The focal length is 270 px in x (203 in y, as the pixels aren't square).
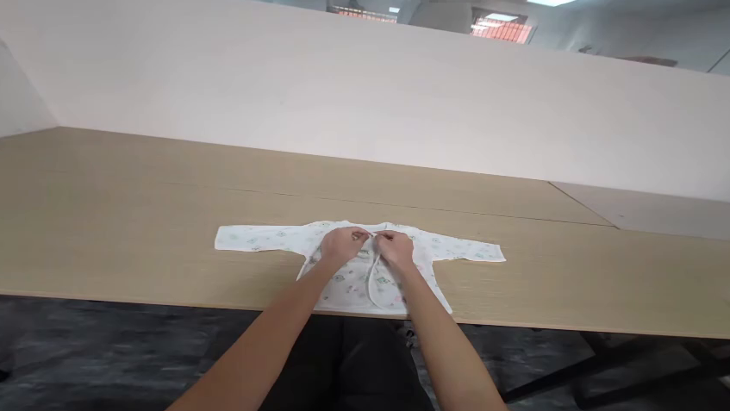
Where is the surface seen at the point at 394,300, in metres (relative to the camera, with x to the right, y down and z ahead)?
(0.046, 0.198, 0.407)

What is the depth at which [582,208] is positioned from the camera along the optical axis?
943 mm

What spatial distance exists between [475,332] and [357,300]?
1.115 meters

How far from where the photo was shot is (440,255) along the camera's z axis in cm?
52.5

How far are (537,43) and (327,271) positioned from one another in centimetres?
481.2

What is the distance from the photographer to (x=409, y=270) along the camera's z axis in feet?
1.369

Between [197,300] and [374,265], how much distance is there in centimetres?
27.9

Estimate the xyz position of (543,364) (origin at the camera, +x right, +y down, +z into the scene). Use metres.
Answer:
(0.789, 0.923, 1.085)

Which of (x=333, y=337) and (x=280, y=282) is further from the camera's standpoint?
(x=333, y=337)

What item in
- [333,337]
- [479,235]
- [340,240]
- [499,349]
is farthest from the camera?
[499,349]

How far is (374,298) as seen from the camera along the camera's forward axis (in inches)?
15.70

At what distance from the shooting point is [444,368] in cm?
28.4

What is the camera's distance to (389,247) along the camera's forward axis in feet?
1.497

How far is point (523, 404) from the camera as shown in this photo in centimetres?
91.9

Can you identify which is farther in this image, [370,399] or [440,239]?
[440,239]

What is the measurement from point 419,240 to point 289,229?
0.898 ft

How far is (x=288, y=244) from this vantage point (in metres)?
0.502

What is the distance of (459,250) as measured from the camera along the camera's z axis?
0.554 m

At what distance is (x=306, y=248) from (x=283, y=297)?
18.0cm

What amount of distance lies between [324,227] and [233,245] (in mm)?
175

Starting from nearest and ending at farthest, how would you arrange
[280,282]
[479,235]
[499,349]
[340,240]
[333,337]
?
[280,282], [340,240], [333,337], [479,235], [499,349]

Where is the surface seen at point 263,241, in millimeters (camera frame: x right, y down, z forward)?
(-191, 90, 502)
